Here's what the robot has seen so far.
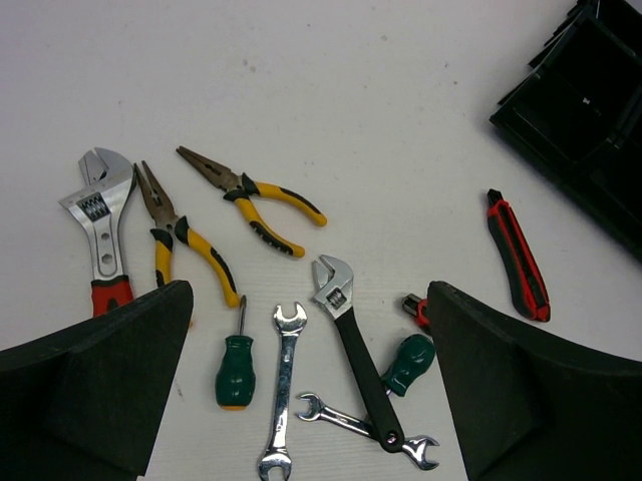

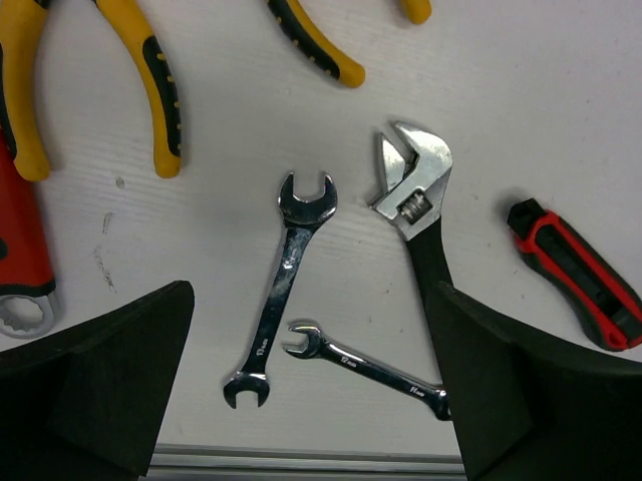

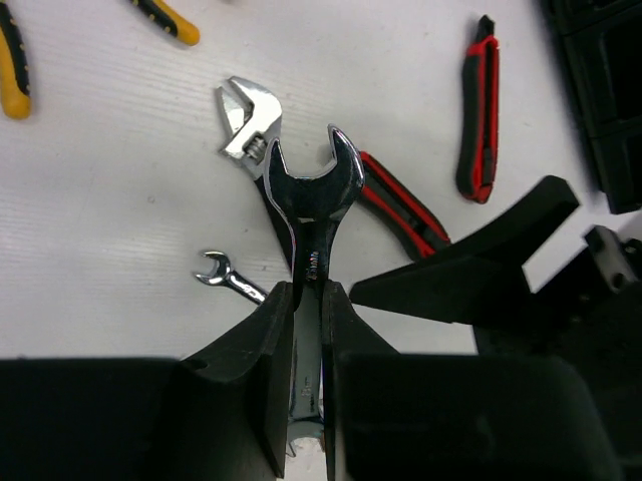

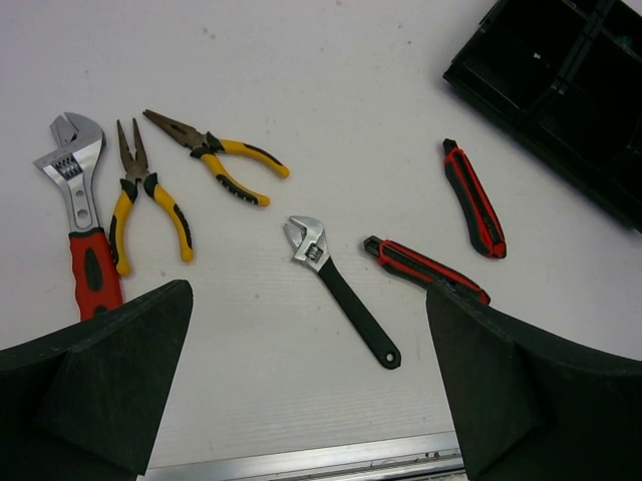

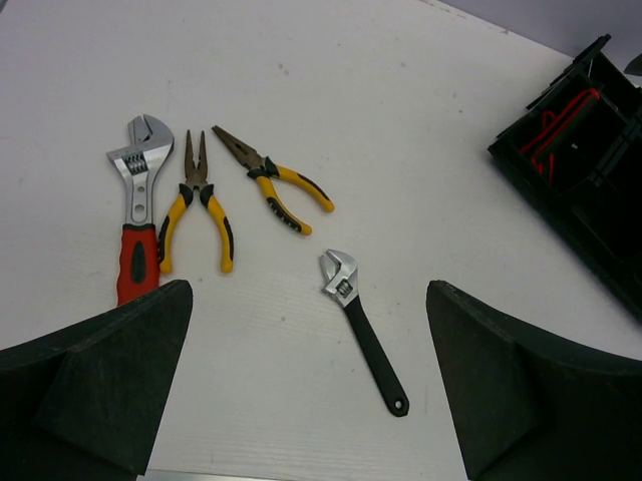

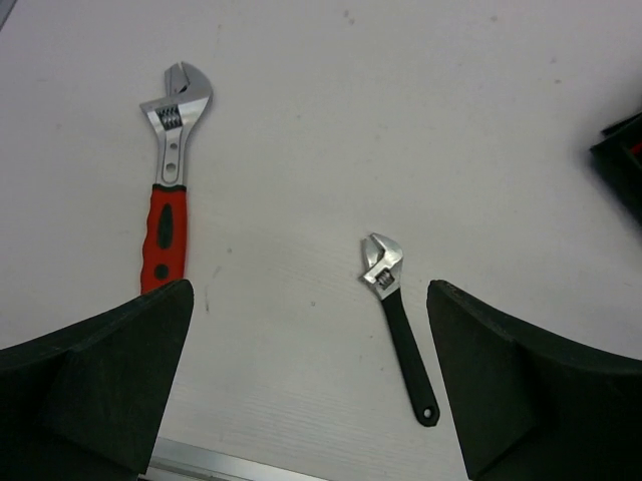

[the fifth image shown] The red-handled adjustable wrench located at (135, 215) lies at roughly 38.1 centimeters from the camera.
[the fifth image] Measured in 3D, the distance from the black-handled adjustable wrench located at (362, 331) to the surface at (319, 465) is 13.6 centimeters.
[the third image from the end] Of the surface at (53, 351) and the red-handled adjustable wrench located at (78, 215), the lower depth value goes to the surface at (53, 351).
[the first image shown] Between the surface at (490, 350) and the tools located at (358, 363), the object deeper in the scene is the tools located at (358, 363).
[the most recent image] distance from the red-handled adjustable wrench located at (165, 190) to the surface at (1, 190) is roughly 14.0 centimeters
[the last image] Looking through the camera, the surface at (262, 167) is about 37.8 centimeters away.
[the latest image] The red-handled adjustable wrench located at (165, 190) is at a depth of 34.7 centimeters.
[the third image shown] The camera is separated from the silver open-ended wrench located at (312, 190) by 12.8 centimeters.
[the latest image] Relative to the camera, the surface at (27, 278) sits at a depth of 33.0 centimeters.
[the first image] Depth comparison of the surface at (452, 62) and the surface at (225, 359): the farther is the surface at (452, 62).
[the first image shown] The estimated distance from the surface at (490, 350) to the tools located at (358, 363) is 28.0 centimeters.
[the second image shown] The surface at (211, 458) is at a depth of 26.3 centimeters.
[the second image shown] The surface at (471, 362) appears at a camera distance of 10.4 centimeters.
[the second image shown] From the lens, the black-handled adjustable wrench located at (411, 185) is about 20.3 centimeters away.
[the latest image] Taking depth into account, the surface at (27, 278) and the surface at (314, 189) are 26.2 centimeters apart.
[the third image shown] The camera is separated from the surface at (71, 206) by 21.8 centimeters.
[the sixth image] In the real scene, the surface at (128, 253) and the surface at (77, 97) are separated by 15.5 centimeters, point to point.
